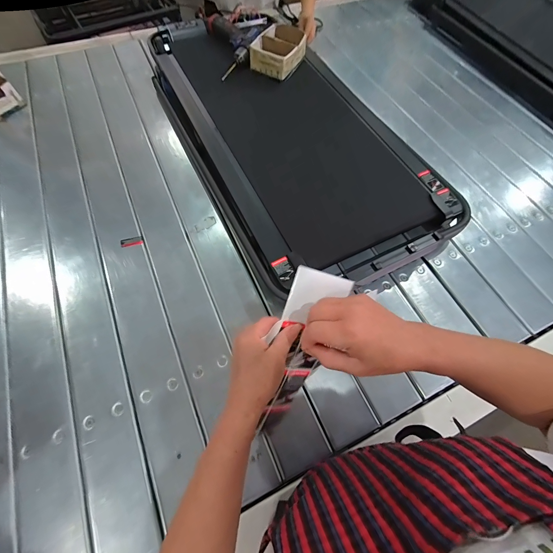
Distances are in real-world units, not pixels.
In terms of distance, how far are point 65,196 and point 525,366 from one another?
97.2 cm

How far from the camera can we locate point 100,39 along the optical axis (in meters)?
1.12

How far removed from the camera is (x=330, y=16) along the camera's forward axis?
130.2 cm

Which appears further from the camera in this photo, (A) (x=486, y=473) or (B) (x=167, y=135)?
(B) (x=167, y=135)

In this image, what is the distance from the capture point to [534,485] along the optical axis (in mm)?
179

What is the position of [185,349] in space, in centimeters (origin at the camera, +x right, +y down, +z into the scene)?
(-18.5, 14.8, 55.6)

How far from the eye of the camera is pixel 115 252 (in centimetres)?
65.5

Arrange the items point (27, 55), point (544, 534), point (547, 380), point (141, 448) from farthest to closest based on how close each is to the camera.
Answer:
point (27, 55), point (141, 448), point (547, 380), point (544, 534)

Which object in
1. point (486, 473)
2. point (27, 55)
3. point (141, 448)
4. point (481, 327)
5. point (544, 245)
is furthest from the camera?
point (27, 55)

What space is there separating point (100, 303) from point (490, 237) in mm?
957

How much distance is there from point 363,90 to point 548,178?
67.5 cm

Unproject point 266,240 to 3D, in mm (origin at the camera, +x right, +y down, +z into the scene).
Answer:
(-24, -79, 607)

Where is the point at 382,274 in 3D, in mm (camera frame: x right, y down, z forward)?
(225, -4, 585)

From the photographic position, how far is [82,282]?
2.038ft

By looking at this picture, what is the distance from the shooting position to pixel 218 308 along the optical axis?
1.952 ft

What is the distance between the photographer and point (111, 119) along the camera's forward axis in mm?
874

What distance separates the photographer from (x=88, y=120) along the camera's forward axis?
2.863ft

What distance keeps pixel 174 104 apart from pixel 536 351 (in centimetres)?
99.3

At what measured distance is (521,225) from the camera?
0.75 m

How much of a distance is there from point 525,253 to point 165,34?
1300 mm

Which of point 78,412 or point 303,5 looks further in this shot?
point 303,5

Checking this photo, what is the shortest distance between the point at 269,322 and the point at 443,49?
1.53 meters

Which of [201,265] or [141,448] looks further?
[201,265]
